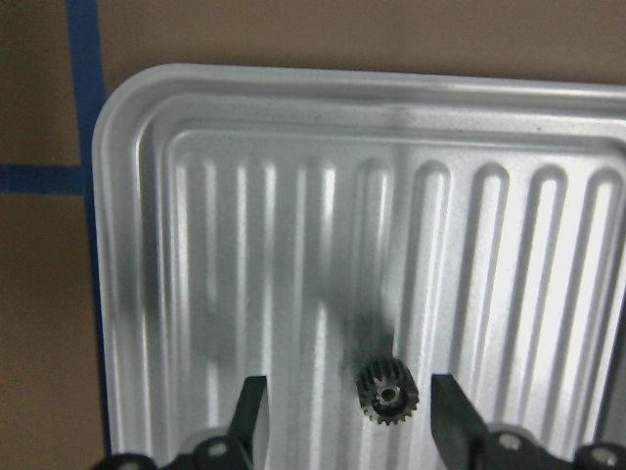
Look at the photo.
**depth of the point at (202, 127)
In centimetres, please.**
Maybe 15.4 centimetres.

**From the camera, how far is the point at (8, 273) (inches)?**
Estimated at 6.5 inches.

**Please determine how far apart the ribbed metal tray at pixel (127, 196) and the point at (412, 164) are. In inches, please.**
~3.9 inches

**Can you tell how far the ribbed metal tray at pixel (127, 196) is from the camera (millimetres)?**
It's 155 millimetres away.

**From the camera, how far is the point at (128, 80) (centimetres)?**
About 13.9 centimetres.

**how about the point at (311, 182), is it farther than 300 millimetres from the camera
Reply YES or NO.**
NO.

